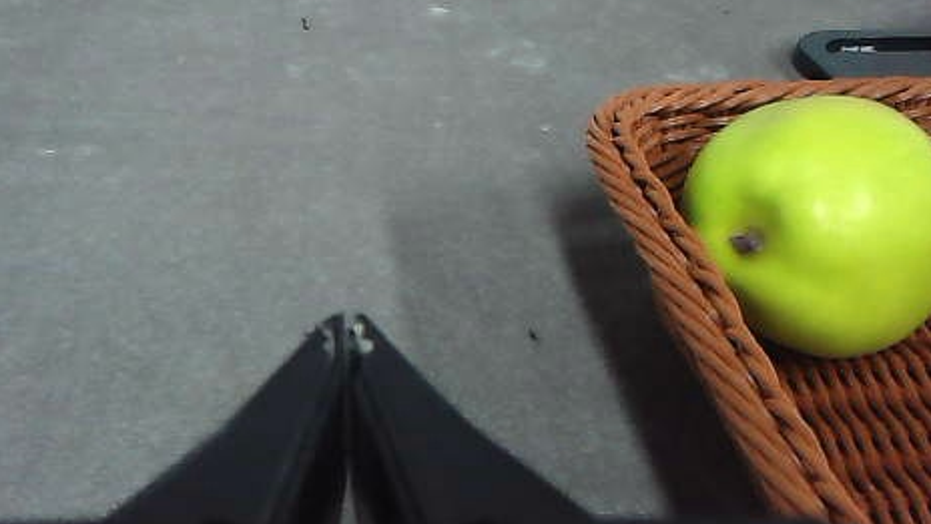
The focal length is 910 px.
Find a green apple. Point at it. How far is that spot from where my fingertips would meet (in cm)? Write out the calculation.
Where the fingertips would meet: pixel (345, 345), depth ≈ 13.3 cm
Green apple: pixel (827, 209), depth ≈ 23.0 cm
Ahead = object depth − fingertip depth = 23.0 − 13.3 = 9.7 cm
Right of the fingertips ≈ 12.1 cm
Down from the fingertips ≈ -1.5 cm
Straight-line distance = √(ahead² + right² + down²) = √(9.7² + 12.1² + (-1.5)²) = 15.6 cm
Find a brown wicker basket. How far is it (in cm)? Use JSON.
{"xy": [863, 440], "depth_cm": 24.4}
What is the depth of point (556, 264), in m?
0.329
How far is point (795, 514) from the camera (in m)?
0.169
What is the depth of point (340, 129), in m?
0.409
